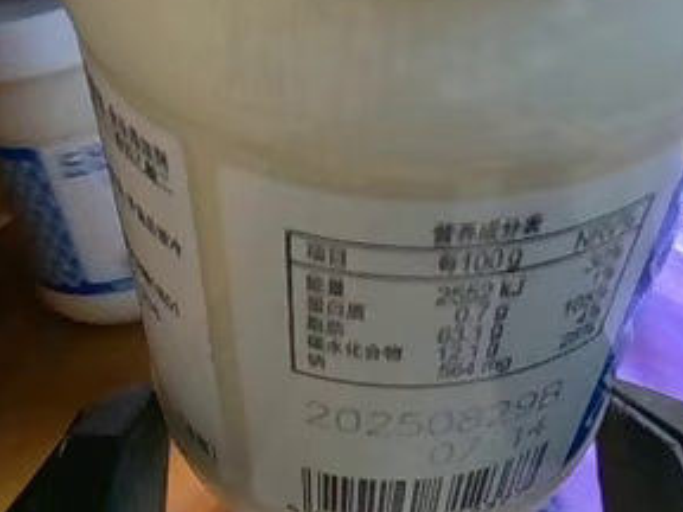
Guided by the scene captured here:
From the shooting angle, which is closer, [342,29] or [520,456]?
[342,29]

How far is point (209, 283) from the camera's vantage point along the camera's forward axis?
0.248 ft

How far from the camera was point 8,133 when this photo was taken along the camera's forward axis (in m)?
0.247

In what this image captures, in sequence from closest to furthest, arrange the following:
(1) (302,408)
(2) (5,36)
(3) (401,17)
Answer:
(3) (401,17) → (1) (302,408) → (2) (5,36)

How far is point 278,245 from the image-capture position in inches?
2.73

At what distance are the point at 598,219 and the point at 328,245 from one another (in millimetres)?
20

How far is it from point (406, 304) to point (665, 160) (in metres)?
0.021

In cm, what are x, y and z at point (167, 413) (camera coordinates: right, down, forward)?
(-1.9, 1.8, 10.1)

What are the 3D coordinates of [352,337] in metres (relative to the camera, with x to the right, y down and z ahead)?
(0.001, 0.007, 0.074)

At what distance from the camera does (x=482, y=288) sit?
7.0 centimetres

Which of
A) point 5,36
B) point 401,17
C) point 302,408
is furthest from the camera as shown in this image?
point 5,36

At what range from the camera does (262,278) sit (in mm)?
72

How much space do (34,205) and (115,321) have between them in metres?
0.039

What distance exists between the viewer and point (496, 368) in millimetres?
77

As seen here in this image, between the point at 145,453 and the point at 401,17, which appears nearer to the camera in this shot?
the point at 401,17

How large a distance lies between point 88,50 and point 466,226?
1.26 inches

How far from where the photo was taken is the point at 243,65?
0.206 ft

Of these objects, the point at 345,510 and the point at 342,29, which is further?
the point at 345,510

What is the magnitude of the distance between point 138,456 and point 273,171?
0.045 metres

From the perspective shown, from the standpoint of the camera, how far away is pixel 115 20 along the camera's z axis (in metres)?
0.067

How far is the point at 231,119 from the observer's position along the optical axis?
0.212 feet

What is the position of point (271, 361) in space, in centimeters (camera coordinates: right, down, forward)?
(-0.6, 0.9, 7.8)
